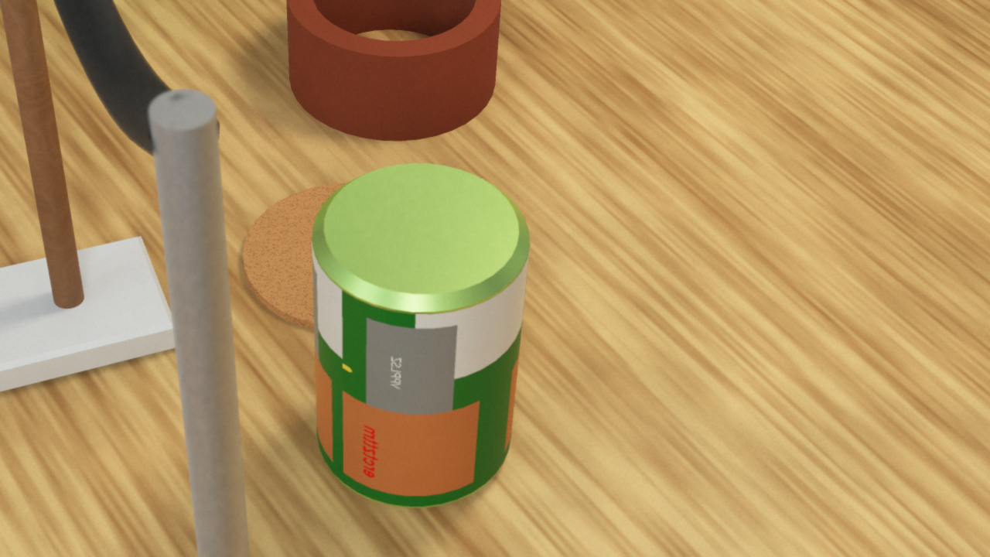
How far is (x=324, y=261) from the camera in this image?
0.55 metres

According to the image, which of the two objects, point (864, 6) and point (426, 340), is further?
point (864, 6)

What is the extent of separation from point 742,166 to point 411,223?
9.92 inches

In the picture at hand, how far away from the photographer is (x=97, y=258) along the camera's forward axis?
67.3cm

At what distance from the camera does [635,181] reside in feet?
2.46

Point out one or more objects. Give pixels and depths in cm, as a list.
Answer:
- can (417, 332): 54.0 cm

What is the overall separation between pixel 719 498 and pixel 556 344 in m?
0.10

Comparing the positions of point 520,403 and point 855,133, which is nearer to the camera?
point 520,403

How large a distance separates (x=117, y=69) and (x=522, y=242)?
22.4cm

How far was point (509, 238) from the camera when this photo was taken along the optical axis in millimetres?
556

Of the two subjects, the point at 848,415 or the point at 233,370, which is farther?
the point at 848,415

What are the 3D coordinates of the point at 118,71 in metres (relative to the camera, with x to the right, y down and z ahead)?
(-0.081, -0.044, 0.353)

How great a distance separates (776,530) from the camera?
2.008ft

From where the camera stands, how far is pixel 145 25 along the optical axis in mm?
815

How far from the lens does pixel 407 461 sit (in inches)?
23.06

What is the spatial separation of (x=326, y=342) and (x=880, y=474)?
22.3cm

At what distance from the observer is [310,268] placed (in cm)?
69.2

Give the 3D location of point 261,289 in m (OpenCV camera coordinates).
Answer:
(-0.096, 0.005, 0.682)
